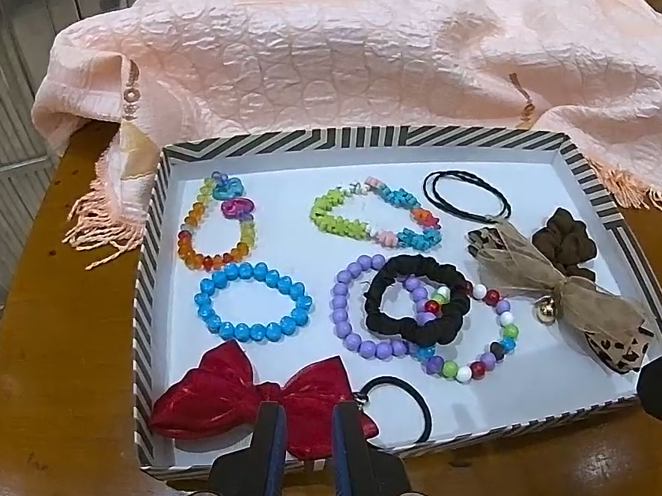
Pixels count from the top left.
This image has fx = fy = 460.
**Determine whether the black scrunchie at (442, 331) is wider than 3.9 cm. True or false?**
True

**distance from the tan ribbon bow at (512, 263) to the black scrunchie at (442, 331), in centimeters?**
roughly 7 cm

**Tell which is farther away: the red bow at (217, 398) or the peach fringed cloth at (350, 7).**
It's the peach fringed cloth.

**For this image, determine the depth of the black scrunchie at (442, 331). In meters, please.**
It's about 0.24 m away.

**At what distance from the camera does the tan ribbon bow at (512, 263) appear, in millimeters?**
Looks like 270 mm.

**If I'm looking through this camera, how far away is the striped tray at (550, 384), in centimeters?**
It's 25 cm away.

